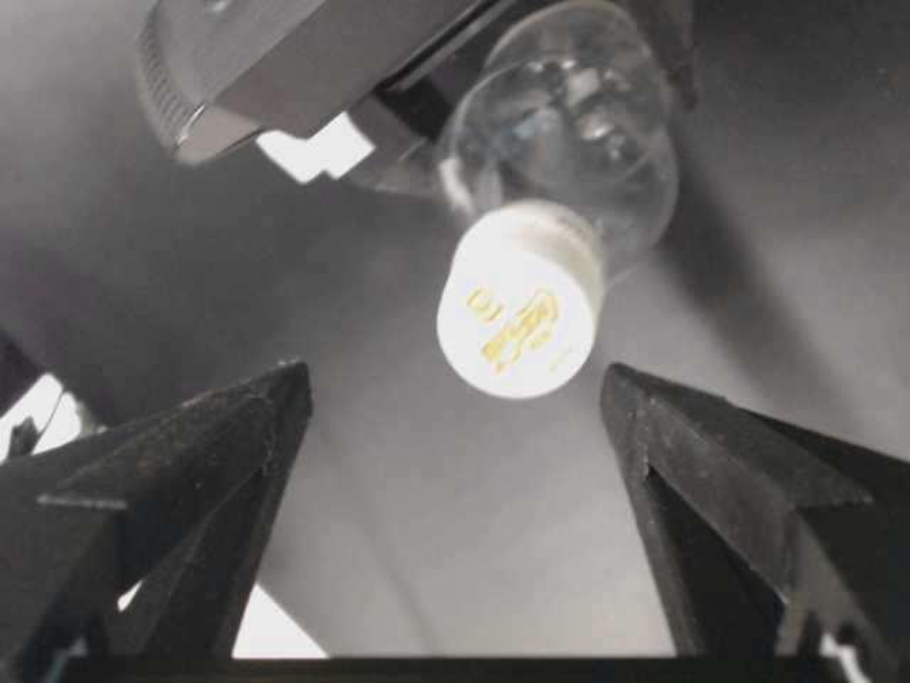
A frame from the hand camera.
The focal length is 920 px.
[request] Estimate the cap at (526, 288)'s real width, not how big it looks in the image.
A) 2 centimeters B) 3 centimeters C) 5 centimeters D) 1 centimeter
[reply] B) 3 centimeters
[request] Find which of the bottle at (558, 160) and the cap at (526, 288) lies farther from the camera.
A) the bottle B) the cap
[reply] A) the bottle
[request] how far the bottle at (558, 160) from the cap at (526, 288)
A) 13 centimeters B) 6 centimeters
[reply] B) 6 centimeters
